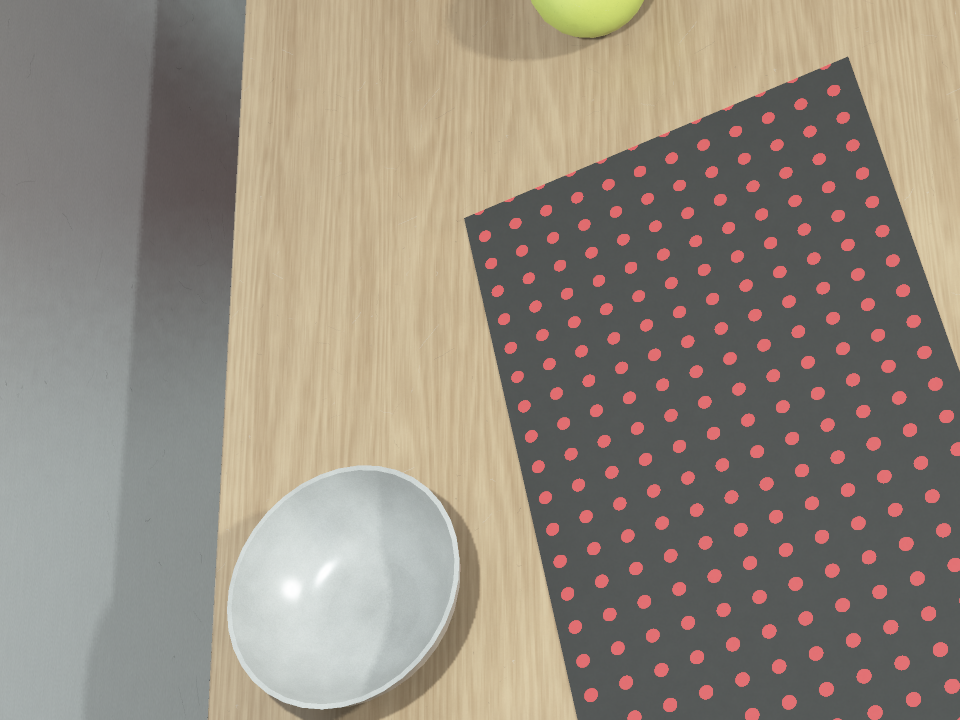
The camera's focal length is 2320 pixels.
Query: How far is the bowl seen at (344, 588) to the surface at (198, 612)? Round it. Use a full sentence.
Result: distance from the bowl seen at (344, 588) to the surface at (198, 612) is roughly 1 foot
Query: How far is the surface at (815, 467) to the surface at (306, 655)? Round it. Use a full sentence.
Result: distance from the surface at (815, 467) to the surface at (306, 655) is roughly 1 foot
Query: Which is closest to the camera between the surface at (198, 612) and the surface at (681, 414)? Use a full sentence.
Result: Out of the surface at (198, 612) and the surface at (681, 414), closest to the camera is the surface at (681, 414).
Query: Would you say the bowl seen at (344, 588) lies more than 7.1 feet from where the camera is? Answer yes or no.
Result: no
